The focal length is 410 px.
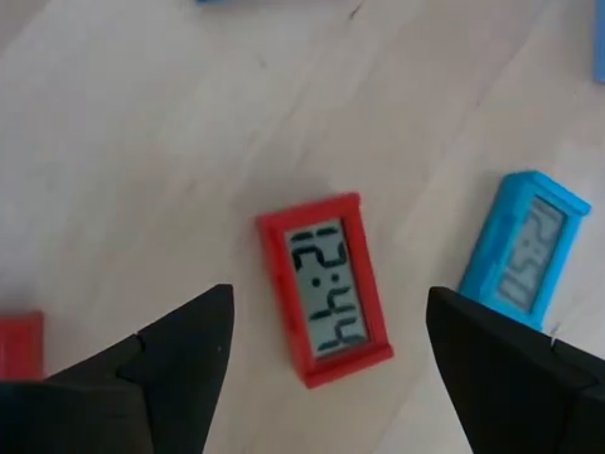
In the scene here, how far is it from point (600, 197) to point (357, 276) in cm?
14.4

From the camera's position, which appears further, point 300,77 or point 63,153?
point 300,77

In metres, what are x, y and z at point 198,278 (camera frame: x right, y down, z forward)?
(-0.037, 0.018, 0.142)

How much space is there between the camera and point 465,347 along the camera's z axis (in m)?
0.09

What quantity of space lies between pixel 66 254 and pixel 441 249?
0.14 metres

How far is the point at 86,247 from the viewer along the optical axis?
0.13 metres

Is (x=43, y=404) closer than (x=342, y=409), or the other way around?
(x=43, y=404)

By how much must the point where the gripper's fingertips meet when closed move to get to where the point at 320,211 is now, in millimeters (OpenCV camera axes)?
(-1, -26, 37)

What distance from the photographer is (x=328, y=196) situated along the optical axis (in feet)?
0.52

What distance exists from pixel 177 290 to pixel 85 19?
0.09 m

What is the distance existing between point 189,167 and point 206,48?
0.04 m

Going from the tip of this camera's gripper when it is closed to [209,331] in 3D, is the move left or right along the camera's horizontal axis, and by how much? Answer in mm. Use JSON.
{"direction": "left", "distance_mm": 26}

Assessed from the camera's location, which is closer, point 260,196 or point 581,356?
point 581,356

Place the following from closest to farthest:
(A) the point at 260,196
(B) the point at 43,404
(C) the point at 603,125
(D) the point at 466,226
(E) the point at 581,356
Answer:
1. (B) the point at 43,404
2. (E) the point at 581,356
3. (A) the point at 260,196
4. (D) the point at 466,226
5. (C) the point at 603,125

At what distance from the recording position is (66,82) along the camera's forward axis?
12.6cm

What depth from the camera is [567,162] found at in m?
0.20

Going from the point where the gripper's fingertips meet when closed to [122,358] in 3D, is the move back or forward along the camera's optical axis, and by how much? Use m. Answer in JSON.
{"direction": "back", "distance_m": 0.046}

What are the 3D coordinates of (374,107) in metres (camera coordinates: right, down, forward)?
(0.029, -0.047, 0.163)

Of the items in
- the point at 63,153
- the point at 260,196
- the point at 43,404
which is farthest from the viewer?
the point at 260,196

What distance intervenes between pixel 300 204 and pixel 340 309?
4.1 cm

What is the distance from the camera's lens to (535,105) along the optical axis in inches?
7.47

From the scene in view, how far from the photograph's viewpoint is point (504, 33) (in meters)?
0.18

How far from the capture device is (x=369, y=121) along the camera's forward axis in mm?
162

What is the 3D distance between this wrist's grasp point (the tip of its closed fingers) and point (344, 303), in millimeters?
42

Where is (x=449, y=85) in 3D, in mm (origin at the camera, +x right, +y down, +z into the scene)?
(62, -60, 174)

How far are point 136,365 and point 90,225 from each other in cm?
8.3

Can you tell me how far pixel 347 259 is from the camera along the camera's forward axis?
0.490 ft
